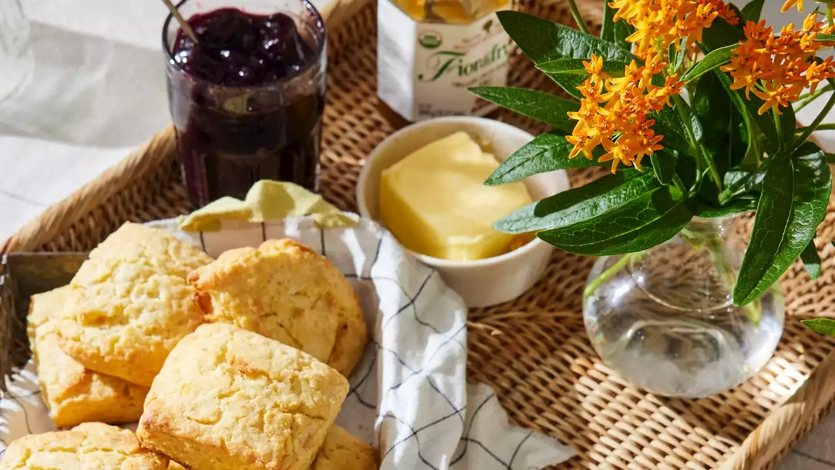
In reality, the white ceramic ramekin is 96 mm wide.
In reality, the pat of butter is 60 mm wide.
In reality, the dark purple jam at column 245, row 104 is 69 mm wide.
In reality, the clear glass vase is 87 mm wide.
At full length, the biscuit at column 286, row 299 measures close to 75 mm.
